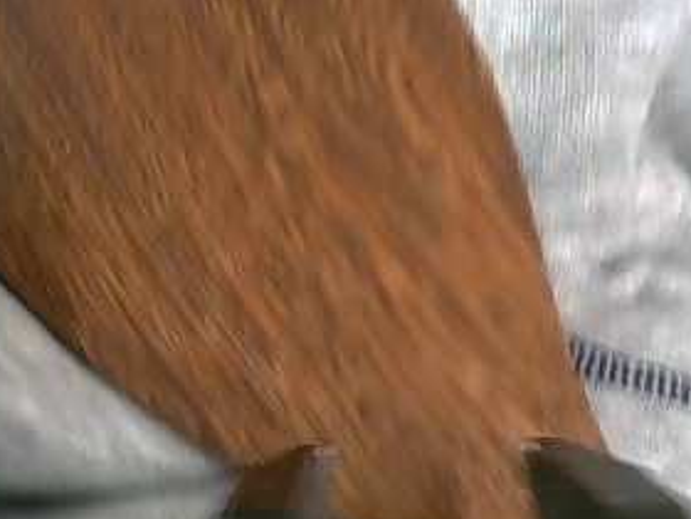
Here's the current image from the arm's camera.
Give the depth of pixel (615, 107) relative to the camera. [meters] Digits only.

0.163

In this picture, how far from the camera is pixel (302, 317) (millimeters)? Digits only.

128

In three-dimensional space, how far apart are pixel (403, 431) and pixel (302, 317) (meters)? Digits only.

0.022

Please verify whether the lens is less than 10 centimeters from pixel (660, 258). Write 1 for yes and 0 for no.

0

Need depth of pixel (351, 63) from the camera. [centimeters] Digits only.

14.5

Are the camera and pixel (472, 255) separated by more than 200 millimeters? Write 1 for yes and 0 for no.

0

